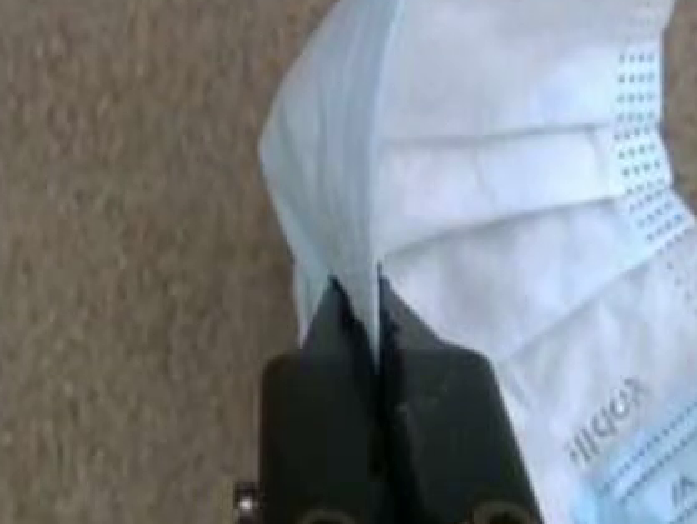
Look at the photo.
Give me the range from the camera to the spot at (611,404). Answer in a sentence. The camera's distance to the spot at (611,404) comes out to 14 cm.
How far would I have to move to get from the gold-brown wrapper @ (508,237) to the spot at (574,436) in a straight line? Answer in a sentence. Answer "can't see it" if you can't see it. can't see it
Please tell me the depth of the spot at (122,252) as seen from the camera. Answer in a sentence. From the viewpoint of this photo, the spot at (122,252) is 15 cm away.
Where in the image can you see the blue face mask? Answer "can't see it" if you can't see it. (531,237)
